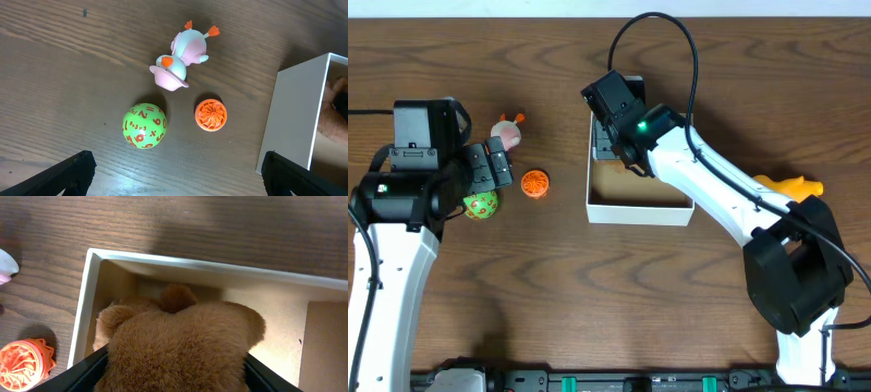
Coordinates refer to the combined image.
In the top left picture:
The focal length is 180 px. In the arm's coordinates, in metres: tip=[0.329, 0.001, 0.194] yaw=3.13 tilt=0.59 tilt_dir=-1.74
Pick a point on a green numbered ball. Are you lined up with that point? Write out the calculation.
Green numbered ball: at (145, 126)
Spot straight below the gripper: (163, 136)
Gap right in the image ≈ -0.024 m
Gap up in the image ≈ 0.013 m
Image right, in the arm's axes = (cos(yaw), sin(yaw)) = (cos(3.13), sin(3.13)) = (-1.000, 0.012)
Image up, in the arm's axes = (-sin(yaw), cos(yaw)) = (-0.012, -1.000)
Move = gap right * image right + gap up * image up = -0.024 * (-1.000, 0.012) + 0.013 * (-0.012, -1.000) = (0.024, -0.013) m
Goal = tip + move = (0.329, 0.001) + (0.024, -0.013) = (0.353, -0.012) m
Distance to move = sqrt(0.024^2 + (-0.013)^2) = 0.027 m
Lined up (within 0.02 m)? 0.027 >= 0.02, so no
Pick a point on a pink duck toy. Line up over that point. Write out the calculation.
Pink duck toy: at (179, 60)
Spot straight below the gripper: (163, 136)
Gap right in the image ≈ 0.023 m
Gap up in the image ≈ 0.111 m
Image right, in the arm's axes = (cos(yaw), sin(yaw)) = (cos(3.13), sin(3.13)) = (-1.000, 0.012)
Image up, in the arm's axes = (-sin(yaw), cos(yaw)) = (-0.012, -1.000)
Move = gap right * image right + gap up * image up = 0.023 * (-1.000, 0.012) + 0.111 * (-0.012, -1.000) = (-0.024, -0.111) m
Goal = tip + move = (0.329, 0.001) + (-0.024, -0.111) = (0.305, -0.110) m
Distance to move = sqrt((-0.024)^2 + (-0.111)^2) = 0.114 m
Lined up before moving (within 0.02 m)? 0.114 >= 0.02, so no
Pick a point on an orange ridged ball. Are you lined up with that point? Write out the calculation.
Orange ridged ball: at (211, 113)
Spot straight below the gripper: (163, 136)
Gap right in the image ≈ 0.077 m
Gap up in the image ≈ 0.033 m
Image right, in the arm's axes = (cos(yaw), sin(yaw)) = (cos(3.13), sin(3.13)) = (-1.000, 0.012)
Image up, in the arm's axes = (-sin(yaw), cos(yaw)) = (-0.012, -1.000)
Move = gap right * image right + gap up * image up = 0.077 * (-1.000, 0.012) + 0.033 * (-0.012, -1.000) = (-0.077, -0.032) m
Goal = tip + move = (0.329, 0.001) + (-0.077, -0.032) = (0.252, -0.031) m
Distance to move = sqrt((-0.077)^2 + (-0.032)^2) = 0.083 m
Lined up (within 0.02 m)? 0.083 >= 0.02, so no
